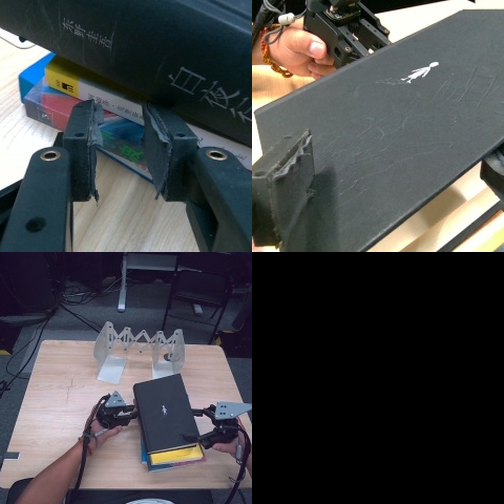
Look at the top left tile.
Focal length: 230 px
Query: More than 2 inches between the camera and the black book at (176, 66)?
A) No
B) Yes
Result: B
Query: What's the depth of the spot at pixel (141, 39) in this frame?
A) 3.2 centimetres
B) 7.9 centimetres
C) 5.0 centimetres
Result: B
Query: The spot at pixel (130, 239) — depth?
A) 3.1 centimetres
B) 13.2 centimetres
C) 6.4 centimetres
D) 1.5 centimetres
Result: B
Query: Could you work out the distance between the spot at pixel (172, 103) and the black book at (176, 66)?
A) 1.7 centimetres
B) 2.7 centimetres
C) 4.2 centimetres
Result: A
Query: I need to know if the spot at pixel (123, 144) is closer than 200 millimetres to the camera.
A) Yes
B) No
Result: A
